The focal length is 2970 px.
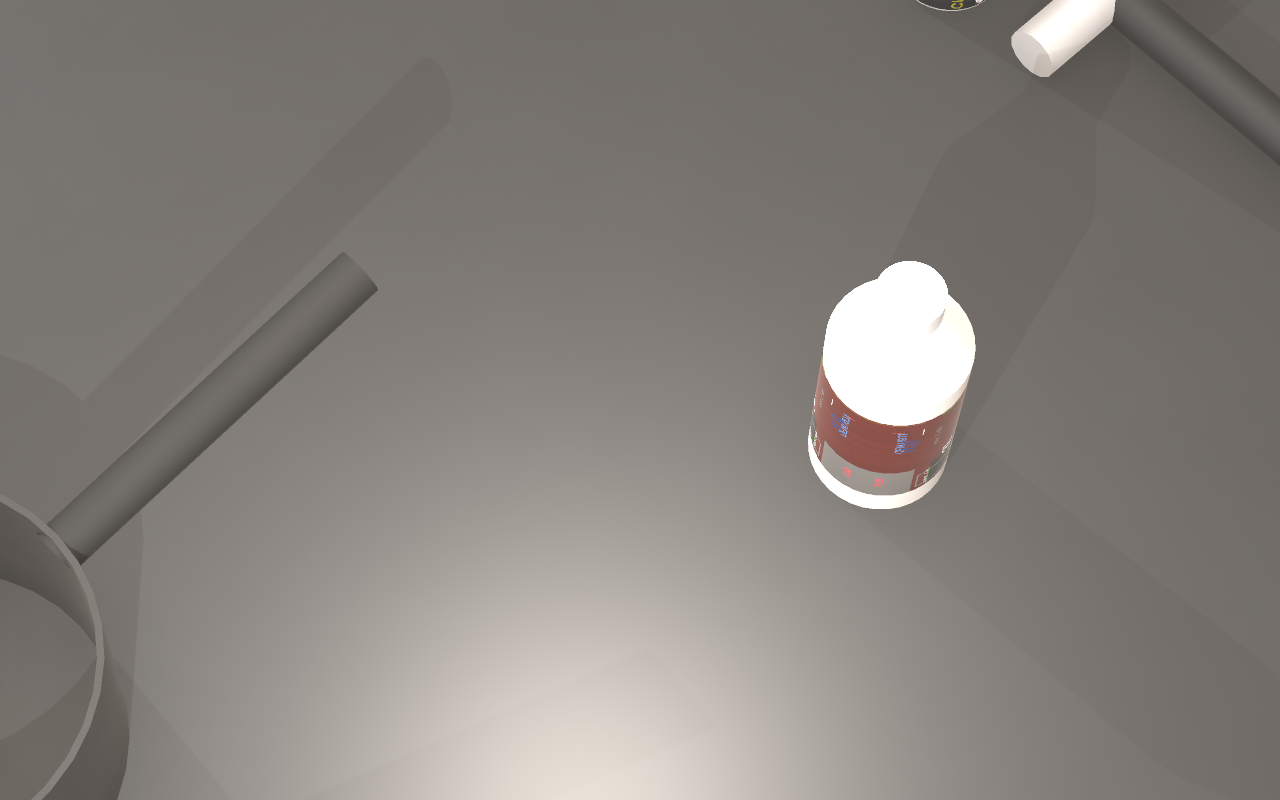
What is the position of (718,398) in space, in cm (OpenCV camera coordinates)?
(3.6, -0.1, 135.4)

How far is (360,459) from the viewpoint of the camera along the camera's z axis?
1337 mm

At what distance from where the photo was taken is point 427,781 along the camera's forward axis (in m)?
1.271

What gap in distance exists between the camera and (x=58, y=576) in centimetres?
125.5

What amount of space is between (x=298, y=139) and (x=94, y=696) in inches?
13.19

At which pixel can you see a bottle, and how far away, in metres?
[890, 388], 1.236 metres

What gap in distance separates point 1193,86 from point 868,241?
0.176 meters

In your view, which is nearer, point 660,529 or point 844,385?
point 844,385

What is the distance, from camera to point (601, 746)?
4.199 ft

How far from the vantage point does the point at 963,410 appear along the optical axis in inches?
53.32

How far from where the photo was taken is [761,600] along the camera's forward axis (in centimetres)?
131.1

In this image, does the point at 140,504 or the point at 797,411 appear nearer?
the point at 140,504

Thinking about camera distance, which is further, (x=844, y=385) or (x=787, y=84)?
(x=787, y=84)

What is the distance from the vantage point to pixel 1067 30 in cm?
141.7

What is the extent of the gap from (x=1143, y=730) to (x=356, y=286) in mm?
390

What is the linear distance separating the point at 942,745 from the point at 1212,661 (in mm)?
127

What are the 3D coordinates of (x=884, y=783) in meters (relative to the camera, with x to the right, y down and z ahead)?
(0.105, 0.165, 1.275)

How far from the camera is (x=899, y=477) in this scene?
51.25 inches
